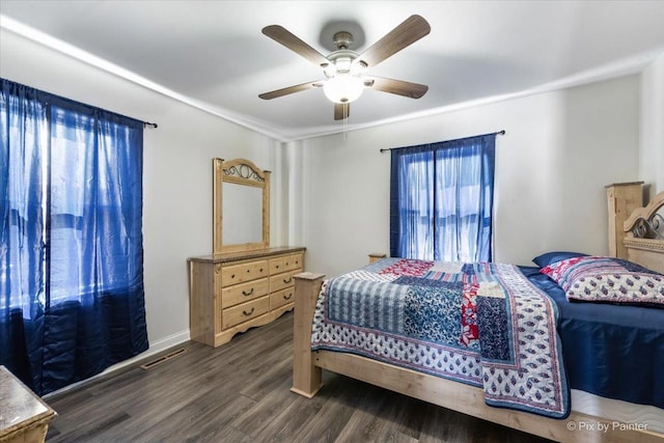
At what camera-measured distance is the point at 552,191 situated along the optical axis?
2711 mm

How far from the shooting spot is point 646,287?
1.45 meters

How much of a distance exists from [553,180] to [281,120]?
3.11m

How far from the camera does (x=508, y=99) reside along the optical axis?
9.45ft

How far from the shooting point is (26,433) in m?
0.73

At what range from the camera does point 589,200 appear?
8.43 ft

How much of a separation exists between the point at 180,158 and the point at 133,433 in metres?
2.37

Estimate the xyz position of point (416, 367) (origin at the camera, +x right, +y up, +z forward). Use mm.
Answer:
(523, -904, 1688)

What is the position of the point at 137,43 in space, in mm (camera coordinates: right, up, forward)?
(-1432, 1314, 2012)

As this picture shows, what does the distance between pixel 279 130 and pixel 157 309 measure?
269 cm

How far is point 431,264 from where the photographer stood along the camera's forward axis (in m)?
2.86

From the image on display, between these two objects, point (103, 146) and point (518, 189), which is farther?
point (518, 189)

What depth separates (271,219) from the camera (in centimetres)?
418

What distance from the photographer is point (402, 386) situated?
68.3 inches

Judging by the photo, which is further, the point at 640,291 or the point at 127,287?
the point at 127,287

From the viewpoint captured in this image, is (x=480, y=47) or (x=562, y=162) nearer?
(x=480, y=47)

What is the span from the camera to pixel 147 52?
2.12 m

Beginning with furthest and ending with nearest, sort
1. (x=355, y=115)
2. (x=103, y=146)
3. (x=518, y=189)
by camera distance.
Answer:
(x=355, y=115)
(x=518, y=189)
(x=103, y=146)

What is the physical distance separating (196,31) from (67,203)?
5.25 ft

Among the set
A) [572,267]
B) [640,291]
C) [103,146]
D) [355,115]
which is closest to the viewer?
[640,291]

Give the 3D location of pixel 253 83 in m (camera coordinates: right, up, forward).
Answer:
(-0.74, 1.31, 2.60)

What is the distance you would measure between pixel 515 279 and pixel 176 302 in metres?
3.14

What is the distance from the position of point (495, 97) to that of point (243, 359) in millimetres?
3625
